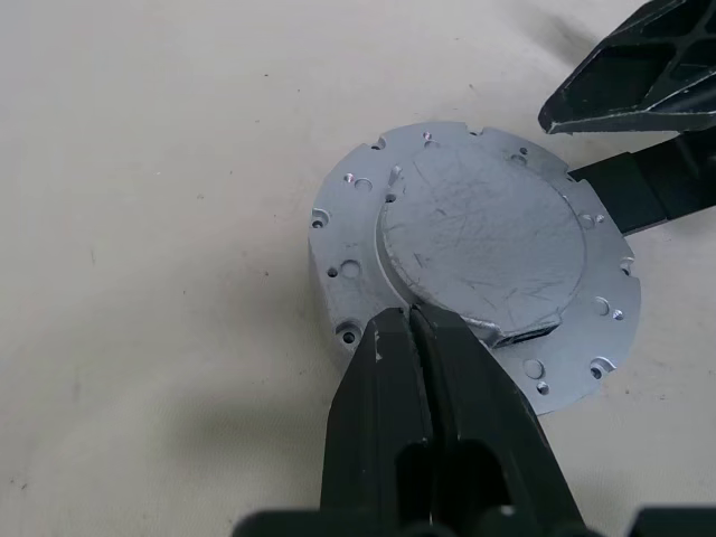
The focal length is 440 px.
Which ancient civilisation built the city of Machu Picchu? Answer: Machu Picchu was built by the Inca civilisation.
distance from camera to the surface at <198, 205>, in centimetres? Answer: 15.1
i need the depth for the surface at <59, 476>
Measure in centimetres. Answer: 11.0
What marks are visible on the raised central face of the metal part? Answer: Fine scratches and scuffs.
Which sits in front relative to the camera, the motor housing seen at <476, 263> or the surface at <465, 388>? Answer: surface at <465, 388>
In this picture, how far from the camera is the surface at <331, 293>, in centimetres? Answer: 11.5
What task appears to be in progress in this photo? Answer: A gripper appears to be handling or positioning a round metal part on a pale surface.
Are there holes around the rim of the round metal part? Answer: Yes, there are several holes around its rim.
